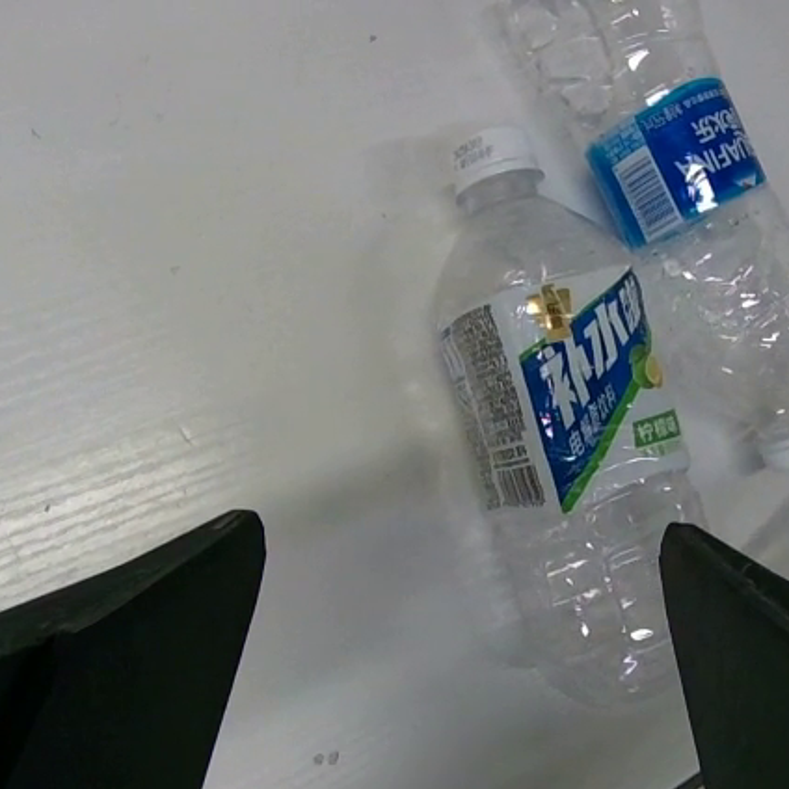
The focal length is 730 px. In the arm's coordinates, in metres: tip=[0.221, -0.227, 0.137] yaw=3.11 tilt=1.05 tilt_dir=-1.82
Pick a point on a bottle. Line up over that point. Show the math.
Bottle: at (572, 427)
Going straight down, the gripper lands at: (354, 540)
Gap right in the picture: about 0.055 m
Gap up in the picture: about 0.036 m
Picture right, in the arm's axes = (cos(yaw), sin(yaw)) = (cos(3.11), sin(3.11)) = (-1.000, 0.032)
Picture up, in the arm's axes = (-sin(yaw), cos(yaw)) = (-0.032, -1.000)
Move = gap right * picture right + gap up * picture up = 0.055 * (-1.000, 0.032) + 0.036 * (-0.032, -1.000) = (-0.056, -0.034) m
Goal = tip + move = (0.221, -0.227) + (-0.056, -0.034) = (0.165, -0.261) m
Distance to move = sqrt((-0.056)^2 + (-0.034)^2) = 0.066 m
Lined up already (within 0.02 m)? 0.066 >= 0.02, so no
